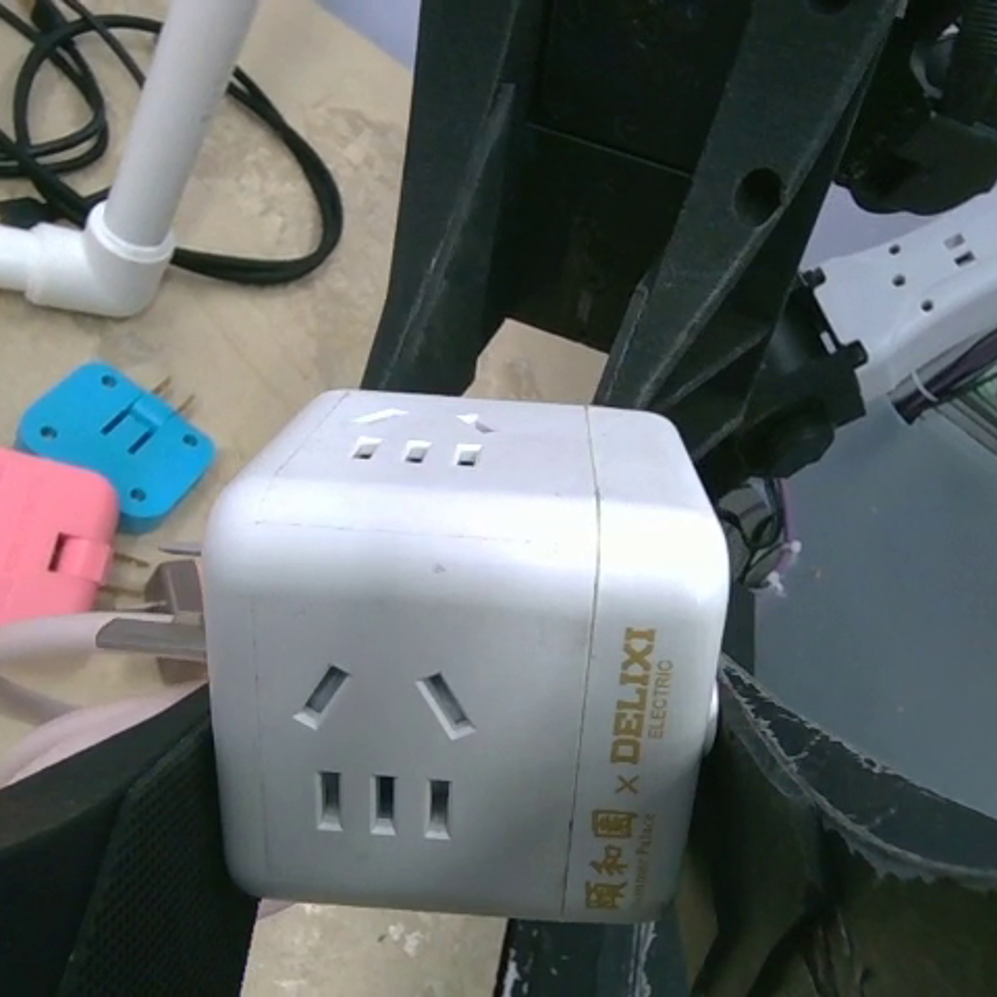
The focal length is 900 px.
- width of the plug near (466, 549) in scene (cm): 5.5
